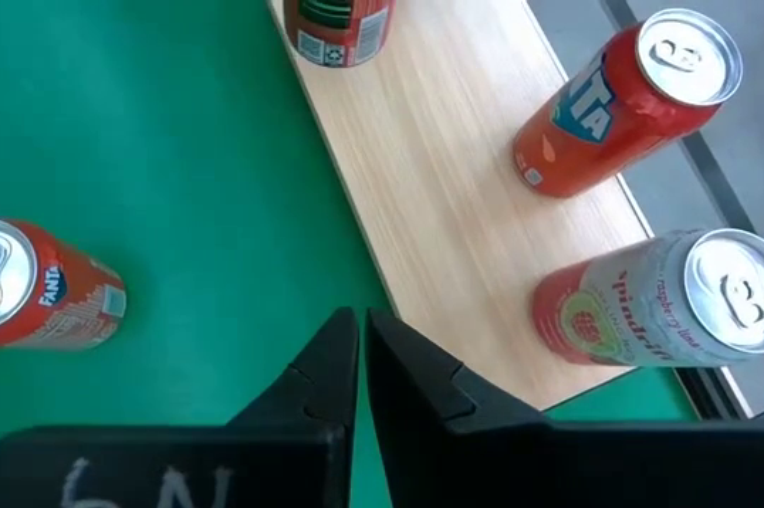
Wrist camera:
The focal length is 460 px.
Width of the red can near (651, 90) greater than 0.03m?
yes
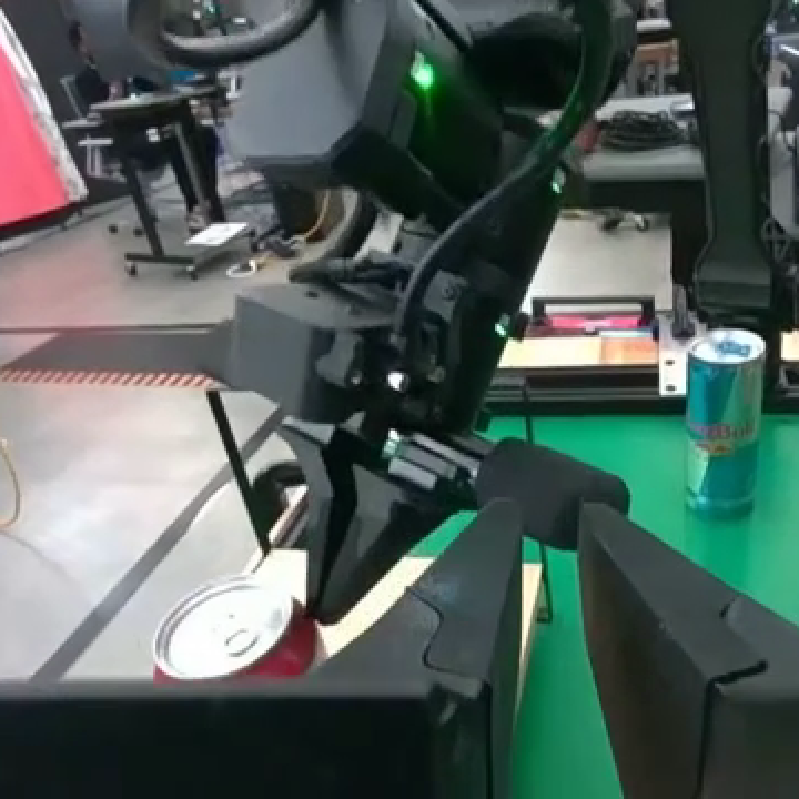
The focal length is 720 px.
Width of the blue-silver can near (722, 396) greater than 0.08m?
no
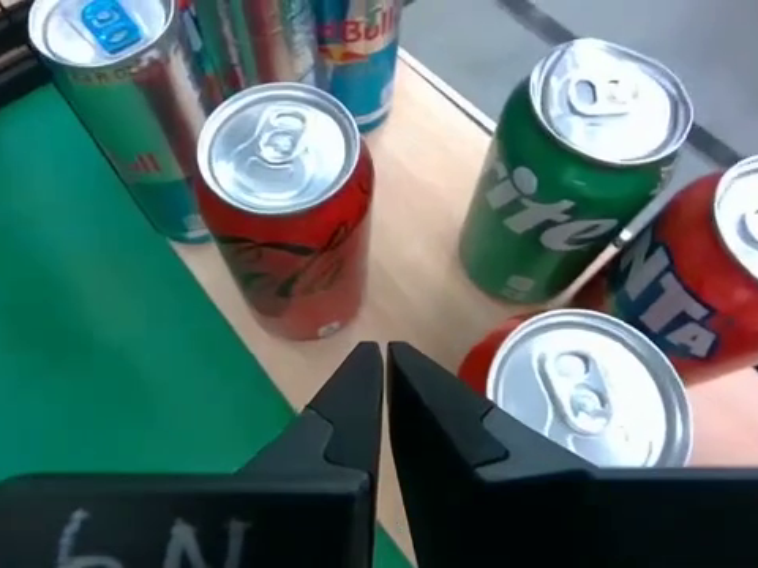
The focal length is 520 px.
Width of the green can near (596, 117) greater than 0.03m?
yes
